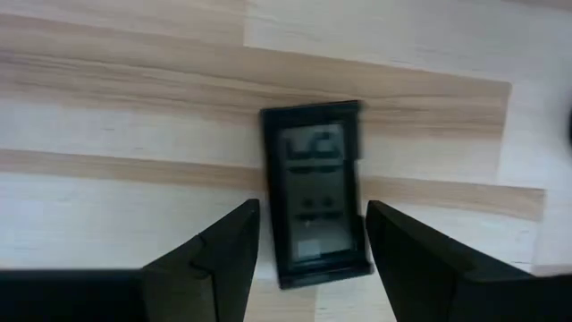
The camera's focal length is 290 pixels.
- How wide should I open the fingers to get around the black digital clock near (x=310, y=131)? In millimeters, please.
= 34
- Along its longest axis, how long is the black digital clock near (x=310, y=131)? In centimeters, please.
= 6.8
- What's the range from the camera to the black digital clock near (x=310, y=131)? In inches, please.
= 4.2
